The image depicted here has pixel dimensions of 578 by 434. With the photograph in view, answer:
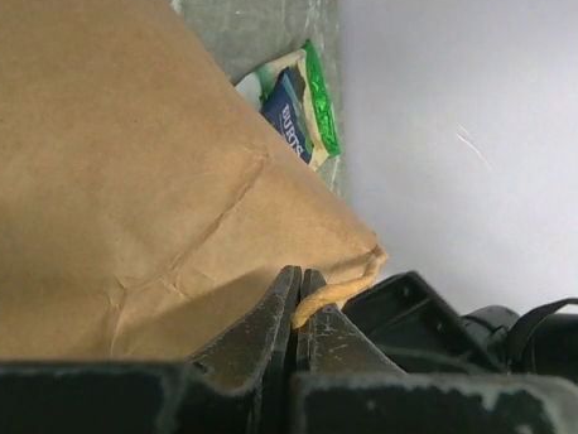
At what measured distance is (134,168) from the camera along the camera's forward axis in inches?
5.51

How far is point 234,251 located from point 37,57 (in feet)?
0.244

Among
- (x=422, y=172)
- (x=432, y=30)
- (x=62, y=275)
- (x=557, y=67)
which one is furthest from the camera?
(x=422, y=172)

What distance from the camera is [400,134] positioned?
2.806 ft

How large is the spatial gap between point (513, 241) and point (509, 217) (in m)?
0.042

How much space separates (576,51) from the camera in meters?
0.675

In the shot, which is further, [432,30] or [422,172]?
[422,172]

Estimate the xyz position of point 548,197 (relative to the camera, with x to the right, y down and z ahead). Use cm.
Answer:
(41.1, -3.1, 75.4)

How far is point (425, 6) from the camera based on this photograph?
77.2 centimetres

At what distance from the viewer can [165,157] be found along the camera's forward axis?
14.2cm

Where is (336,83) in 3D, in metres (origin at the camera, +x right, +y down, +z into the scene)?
(0.080, -0.224, 0.829)

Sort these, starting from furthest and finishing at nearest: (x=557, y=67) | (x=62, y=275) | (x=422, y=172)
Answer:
(x=422, y=172) → (x=557, y=67) → (x=62, y=275)

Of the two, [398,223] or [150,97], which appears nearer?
[150,97]

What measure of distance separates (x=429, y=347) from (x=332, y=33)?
2.109 ft

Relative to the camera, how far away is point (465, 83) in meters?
0.772

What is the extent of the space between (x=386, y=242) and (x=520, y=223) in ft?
0.807

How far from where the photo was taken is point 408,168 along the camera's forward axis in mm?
867

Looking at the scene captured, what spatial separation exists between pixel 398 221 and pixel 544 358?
1.955ft

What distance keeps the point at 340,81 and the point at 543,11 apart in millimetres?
326

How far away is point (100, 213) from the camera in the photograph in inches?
5.36

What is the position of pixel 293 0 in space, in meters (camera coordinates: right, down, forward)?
(0.007, -0.308, 0.701)

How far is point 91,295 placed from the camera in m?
0.133

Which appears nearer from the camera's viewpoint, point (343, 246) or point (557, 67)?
point (343, 246)
